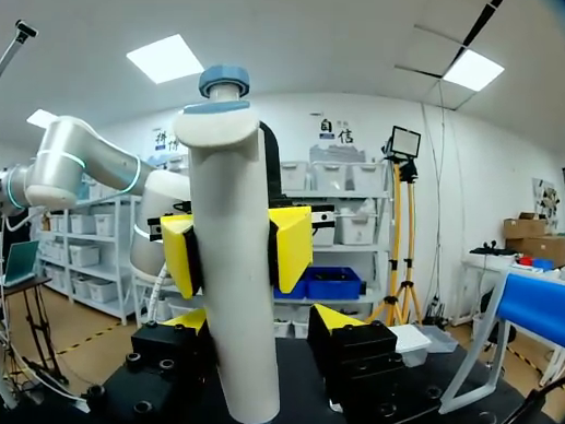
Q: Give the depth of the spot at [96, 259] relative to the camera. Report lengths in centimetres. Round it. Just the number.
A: 227
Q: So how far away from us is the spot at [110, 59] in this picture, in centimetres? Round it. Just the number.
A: 137
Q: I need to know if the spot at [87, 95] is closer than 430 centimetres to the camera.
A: Yes
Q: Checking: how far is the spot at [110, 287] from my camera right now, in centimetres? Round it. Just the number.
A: 215
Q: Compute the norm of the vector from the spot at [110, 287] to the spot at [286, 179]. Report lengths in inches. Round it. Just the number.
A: 97
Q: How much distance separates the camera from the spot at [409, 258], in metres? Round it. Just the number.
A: 1.78
